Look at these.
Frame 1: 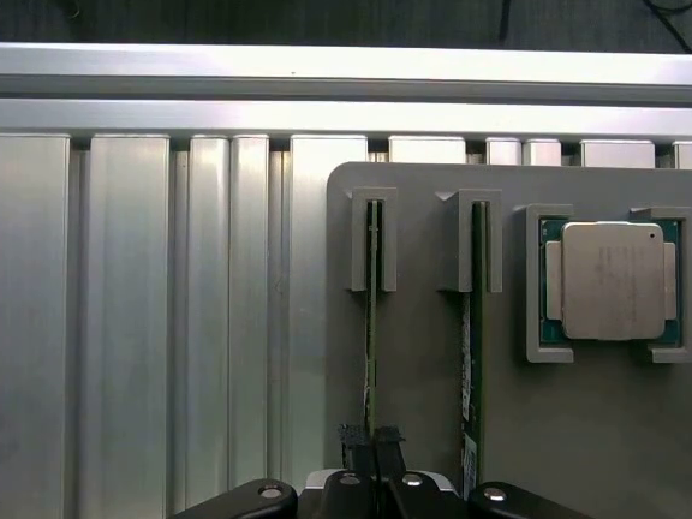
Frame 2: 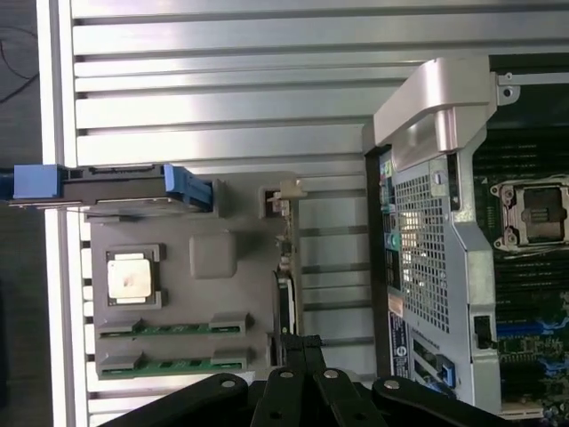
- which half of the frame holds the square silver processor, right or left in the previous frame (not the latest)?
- right
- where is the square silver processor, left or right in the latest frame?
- left
